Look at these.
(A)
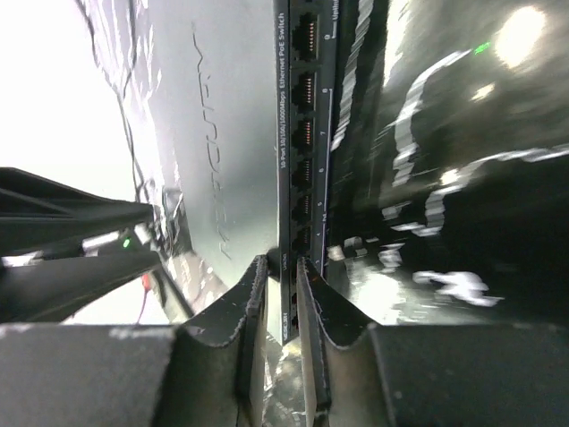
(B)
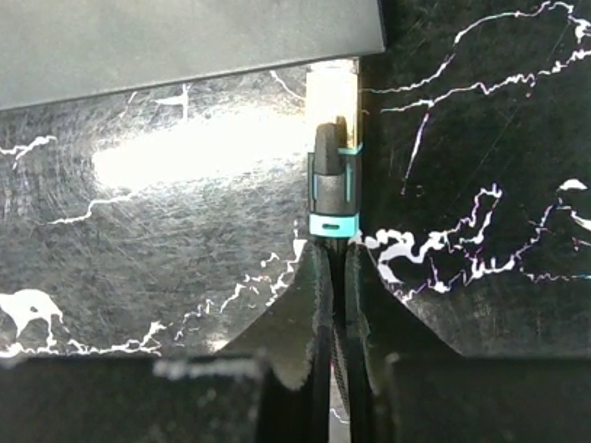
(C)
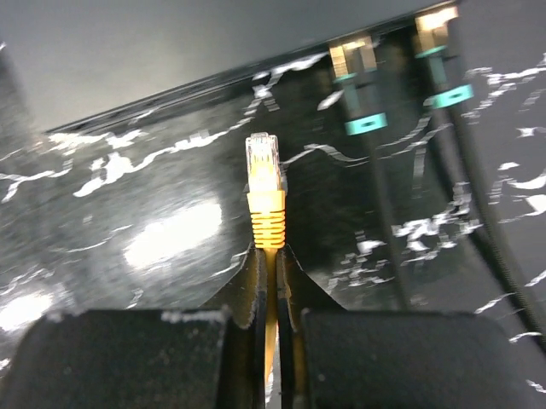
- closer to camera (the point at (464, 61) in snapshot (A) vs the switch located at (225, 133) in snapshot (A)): point at (464, 61) in snapshot (A)
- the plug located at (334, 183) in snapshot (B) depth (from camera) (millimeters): 128
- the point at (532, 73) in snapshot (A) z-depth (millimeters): 74
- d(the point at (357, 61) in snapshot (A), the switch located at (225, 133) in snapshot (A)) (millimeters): 64
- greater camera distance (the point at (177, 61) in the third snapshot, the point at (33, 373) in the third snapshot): point at (177, 61) in the third snapshot
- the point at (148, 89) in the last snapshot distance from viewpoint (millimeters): 113
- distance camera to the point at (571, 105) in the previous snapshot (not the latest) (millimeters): 132
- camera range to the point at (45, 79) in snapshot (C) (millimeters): 112
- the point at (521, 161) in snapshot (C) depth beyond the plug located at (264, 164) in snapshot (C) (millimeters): 24
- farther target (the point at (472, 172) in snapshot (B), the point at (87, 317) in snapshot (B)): point at (87, 317) in snapshot (B)
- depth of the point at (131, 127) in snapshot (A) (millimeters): 360
